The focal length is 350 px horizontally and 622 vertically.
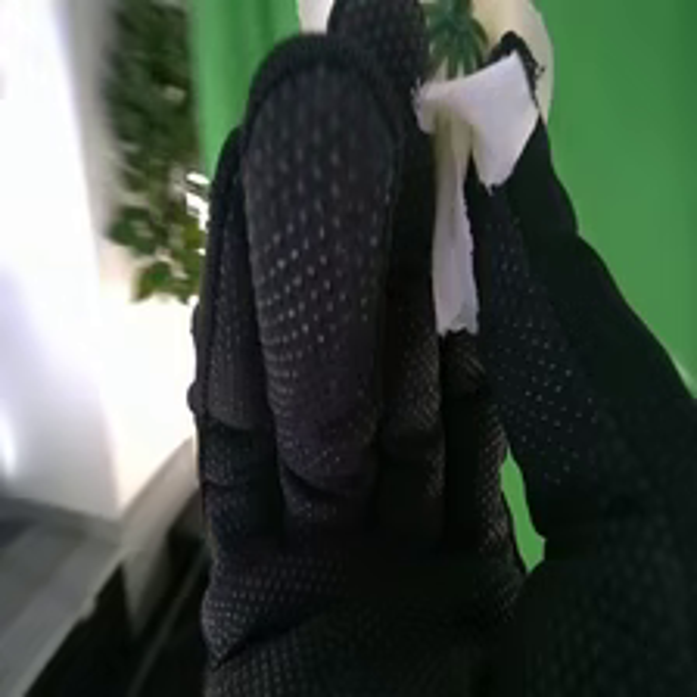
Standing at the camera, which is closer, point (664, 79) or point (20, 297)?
point (664, 79)

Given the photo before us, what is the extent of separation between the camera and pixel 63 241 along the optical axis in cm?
242.6

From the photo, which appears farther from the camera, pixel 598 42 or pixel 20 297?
pixel 20 297

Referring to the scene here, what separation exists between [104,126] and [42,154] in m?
0.379

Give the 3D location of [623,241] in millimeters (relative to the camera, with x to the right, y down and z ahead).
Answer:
(786, -171, 1007)

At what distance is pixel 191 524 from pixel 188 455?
0.423 m

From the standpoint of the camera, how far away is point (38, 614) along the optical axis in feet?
7.883

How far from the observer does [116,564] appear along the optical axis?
2.737 m

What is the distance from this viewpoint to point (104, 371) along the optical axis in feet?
8.459

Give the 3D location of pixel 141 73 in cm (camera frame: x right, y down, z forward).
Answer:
(-146.2, -106.9, 242.2)

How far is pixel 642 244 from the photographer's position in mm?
1002

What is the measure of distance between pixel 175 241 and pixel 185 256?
94mm

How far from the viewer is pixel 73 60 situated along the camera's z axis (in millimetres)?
2248

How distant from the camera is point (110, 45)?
2435mm

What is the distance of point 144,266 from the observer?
8.971 feet

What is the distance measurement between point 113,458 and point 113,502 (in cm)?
21.4

